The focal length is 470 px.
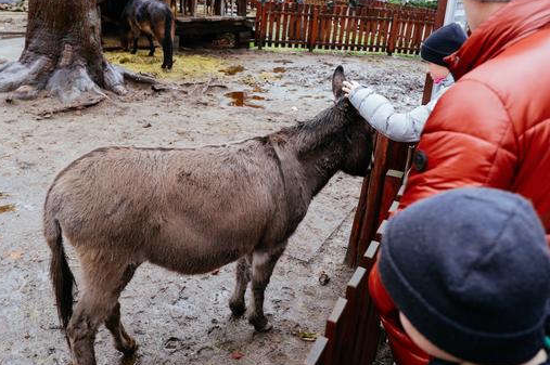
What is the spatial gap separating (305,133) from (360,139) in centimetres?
42

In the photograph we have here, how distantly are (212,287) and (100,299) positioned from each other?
1429mm

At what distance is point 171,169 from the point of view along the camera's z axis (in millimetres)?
2864

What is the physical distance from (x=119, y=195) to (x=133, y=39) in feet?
36.9

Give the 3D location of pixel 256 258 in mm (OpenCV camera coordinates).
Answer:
(-137, 554, 3433)

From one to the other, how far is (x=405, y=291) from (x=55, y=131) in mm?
7084

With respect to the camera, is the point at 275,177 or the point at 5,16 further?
the point at 5,16

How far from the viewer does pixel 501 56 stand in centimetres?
143

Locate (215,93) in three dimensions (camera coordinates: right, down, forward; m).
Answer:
(-1.27, -1.89, 9.90)

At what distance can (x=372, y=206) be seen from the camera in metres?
4.11

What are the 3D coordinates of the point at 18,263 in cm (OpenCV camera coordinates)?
(-227, 72, 407)

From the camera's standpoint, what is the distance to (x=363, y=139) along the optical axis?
3.54 meters

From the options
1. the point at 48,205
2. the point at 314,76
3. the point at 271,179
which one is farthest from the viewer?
the point at 314,76

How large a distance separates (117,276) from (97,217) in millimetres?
392

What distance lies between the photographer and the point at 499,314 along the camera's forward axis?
1037 mm

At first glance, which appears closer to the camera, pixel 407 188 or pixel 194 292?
pixel 407 188

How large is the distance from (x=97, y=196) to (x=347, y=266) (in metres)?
2.63

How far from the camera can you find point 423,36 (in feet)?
53.6

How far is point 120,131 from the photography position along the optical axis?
7282 millimetres

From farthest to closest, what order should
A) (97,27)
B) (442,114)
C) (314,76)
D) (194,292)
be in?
(314,76), (97,27), (194,292), (442,114)

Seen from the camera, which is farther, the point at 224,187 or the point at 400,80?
the point at 400,80

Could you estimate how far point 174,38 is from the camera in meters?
13.5

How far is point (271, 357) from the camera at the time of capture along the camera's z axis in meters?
3.40
